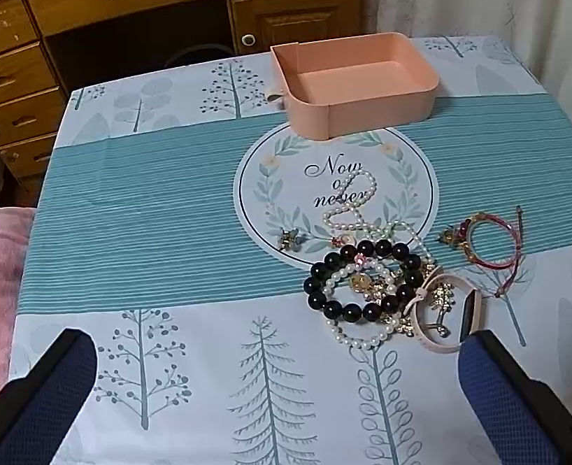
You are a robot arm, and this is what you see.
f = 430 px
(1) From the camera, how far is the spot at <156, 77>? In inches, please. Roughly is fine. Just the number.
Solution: 22
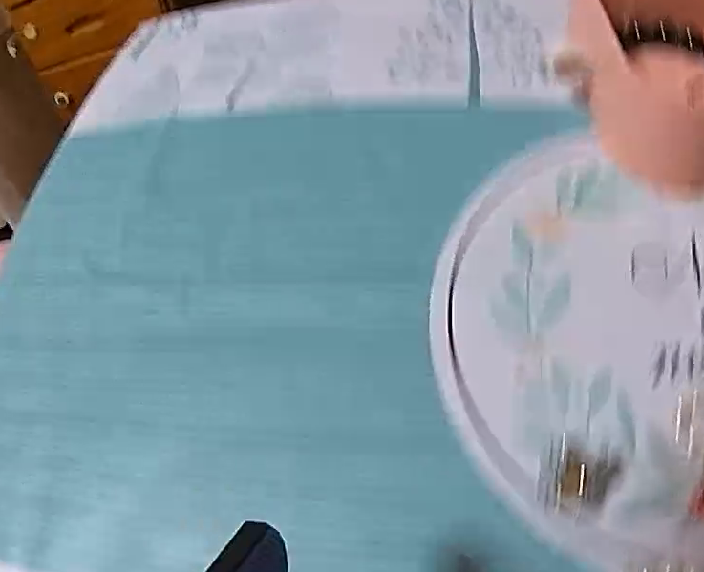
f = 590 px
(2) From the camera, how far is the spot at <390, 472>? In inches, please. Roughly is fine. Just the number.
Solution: 7
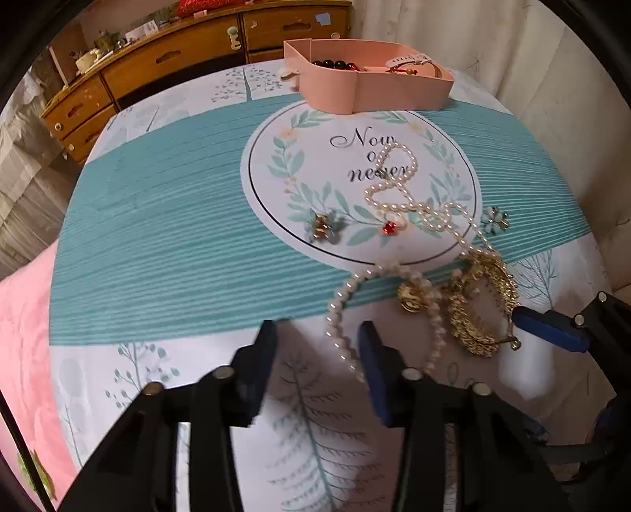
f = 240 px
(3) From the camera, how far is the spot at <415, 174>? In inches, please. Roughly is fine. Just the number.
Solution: 7
